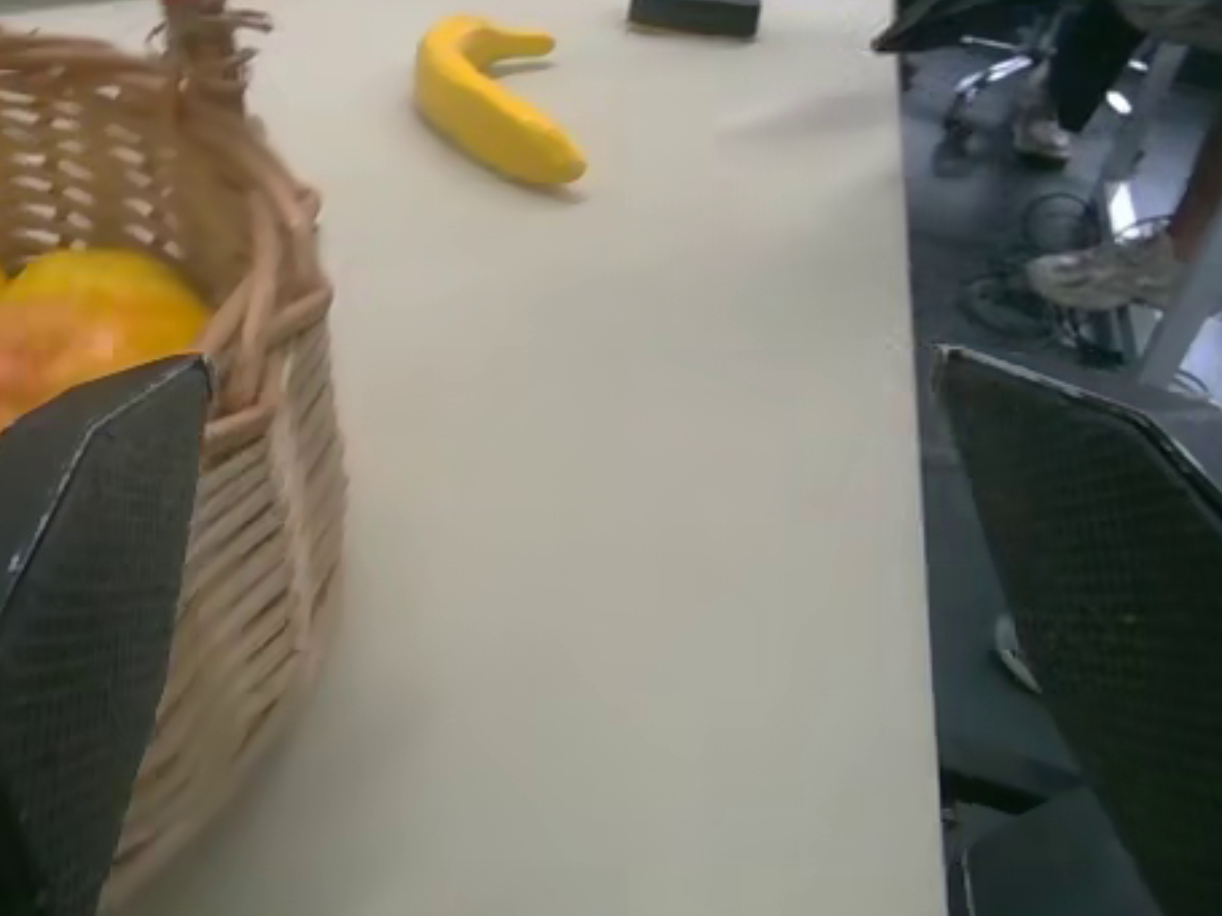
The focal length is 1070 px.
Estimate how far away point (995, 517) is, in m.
0.092
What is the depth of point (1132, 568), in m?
0.073
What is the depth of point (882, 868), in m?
0.205
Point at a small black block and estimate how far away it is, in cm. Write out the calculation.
Pixel: (694, 4)
Edges: (631, 0), (759, 12)
Size in the image = √((759 - 631)² + (12 - 0)²) = 129 px
True size ≈ 7.1 cm
Depth = focal length · true size / size in the image = 1070 · 7.1 / 129 = 58.9 cm
